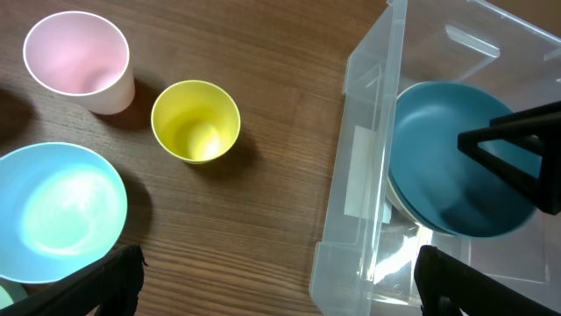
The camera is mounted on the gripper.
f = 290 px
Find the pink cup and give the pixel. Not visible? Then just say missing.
[78, 60]
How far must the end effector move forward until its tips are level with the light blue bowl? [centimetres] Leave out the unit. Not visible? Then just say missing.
15.6
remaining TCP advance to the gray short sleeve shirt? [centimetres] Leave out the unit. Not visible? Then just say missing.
missing
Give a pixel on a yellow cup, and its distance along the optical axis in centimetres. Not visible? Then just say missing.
[195, 121], 32.6 cm
